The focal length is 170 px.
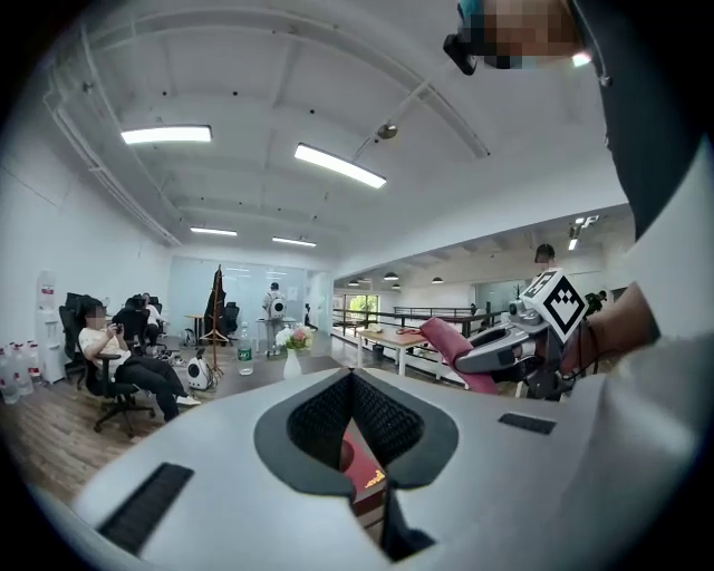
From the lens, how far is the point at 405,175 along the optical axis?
264.6 cm

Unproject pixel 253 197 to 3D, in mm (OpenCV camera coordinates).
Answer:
(-2284, -2021, 3298)

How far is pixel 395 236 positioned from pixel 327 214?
6.328 feet

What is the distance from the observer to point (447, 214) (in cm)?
241.0

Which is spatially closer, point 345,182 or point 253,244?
point 345,182

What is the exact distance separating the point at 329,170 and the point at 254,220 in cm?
263.6

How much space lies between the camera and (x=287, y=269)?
202.47 inches

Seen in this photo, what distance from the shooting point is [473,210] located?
204.0 centimetres

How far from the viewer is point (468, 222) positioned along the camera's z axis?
214.2 centimetres

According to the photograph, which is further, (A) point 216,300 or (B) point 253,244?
(B) point 253,244

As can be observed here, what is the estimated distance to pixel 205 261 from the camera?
3.801m

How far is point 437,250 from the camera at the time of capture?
272.8 cm

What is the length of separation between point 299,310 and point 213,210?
146.04 inches

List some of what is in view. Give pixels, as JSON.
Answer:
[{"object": "book", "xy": [359, 473]}]

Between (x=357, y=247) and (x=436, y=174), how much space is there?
279.8cm

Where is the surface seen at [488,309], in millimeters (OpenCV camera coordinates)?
(4105, 733, 4296)

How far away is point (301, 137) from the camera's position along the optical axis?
6.455 ft

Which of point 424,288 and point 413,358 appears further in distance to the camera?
point 424,288
